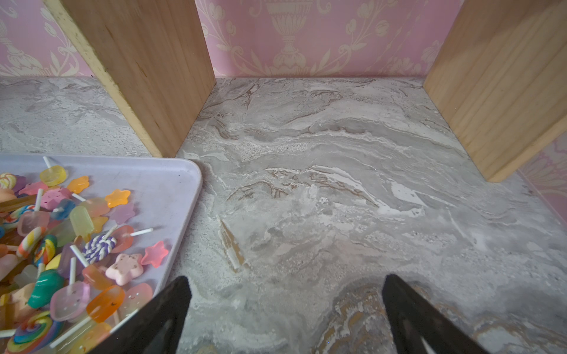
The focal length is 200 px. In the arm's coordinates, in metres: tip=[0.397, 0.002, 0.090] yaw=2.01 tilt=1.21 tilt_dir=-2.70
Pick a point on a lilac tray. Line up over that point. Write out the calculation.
Lilac tray: at (164, 182)
Where the gripper would land: (286, 317)
Error right in the picture ~ -0.140 m
Error up in the picture ~ 0.119 m
Picture right, in the arm's axes = (cos(yaw), sin(yaw)) = (cos(2.01), sin(2.01)) = (-0.425, 0.905)
Picture up, in the arm's axes = (-sin(yaw), cos(yaw)) = (-0.905, -0.425)
Move = error right * picture right + error up * picture up = -0.140 * (-0.425, 0.905) + 0.119 * (-0.905, -0.425) = (-0.048, -0.177) m
Goal = tip + move = (0.397, 0.002) + (-0.048, -0.177) = (0.349, -0.175) m
Length of the move = sqrt((-0.048)**2 + (-0.177)**2) = 0.183 m
Lined up before the move (within 0.02 m)? 0.183 >= 0.02, so no
